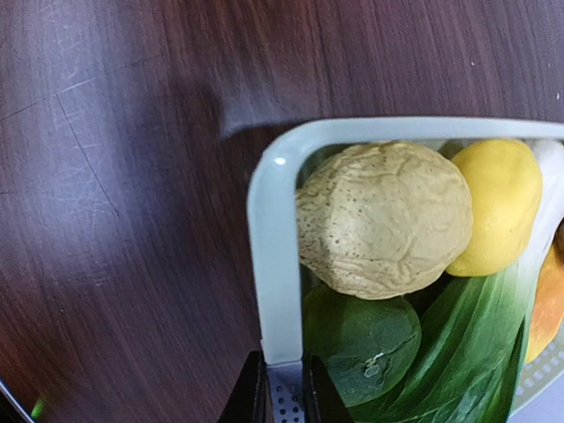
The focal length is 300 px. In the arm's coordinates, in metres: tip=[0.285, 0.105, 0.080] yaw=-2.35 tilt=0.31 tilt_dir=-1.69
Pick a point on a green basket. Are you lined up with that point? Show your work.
Green basket: pixel (273, 264)
Where the gripper would land: (291, 369)
Error right in the picture ≈ -0.007 m
Error up in the picture ≈ 0.045 m
Picture right, in the arm's axes = (cos(yaw), sin(yaw)) = (cos(-2.35), sin(-2.35)) = (-0.703, -0.711)
Picture up, in the arm's axes = (-sin(yaw), cos(yaw)) = (0.711, -0.703)
Move = error right × picture right + error up × picture up = -0.007 × (-0.703, -0.711) + 0.045 × (0.711, -0.703) = (0.037, -0.027) m
New position = tip + move = (0.285, 0.105) + (0.037, -0.027) = (0.322, 0.078) m
Length of the move = √(0.037² + (-0.027)²) = 0.046 m
Lined up (within 0.02 m)? 0.046 ≥ 0.02, so no
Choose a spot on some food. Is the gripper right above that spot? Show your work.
Food: pixel (383, 220)
Where the gripper would land: (291, 369)
Error right in the picture ≈ 0.036 m
Error up in the picture ≈ 0.048 m
Picture right, in the arm's axes = (cos(yaw), sin(yaw)) = (cos(-2.35), sin(-2.35)) = (-0.703, -0.711)
Picture up, in the arm's axes = (-sin(yaw), cos(yaw)) = (0.711, -0.703)
Move = error right × picture right + error up × picture up = 0.036 × (-0.703, -0.711) + 0.048 × (0.711, -0.703) = (0.009, -0.059) m
New position = tip + move = (0.285, 0.105) + (0.009, -0.059) = (0.294, 0.046) m
Length of the move = √(0.009² + (-0.059)²) = 0.060 m
Lined up (within 0.02 m)? 0.060 ≥ 0.02, so no
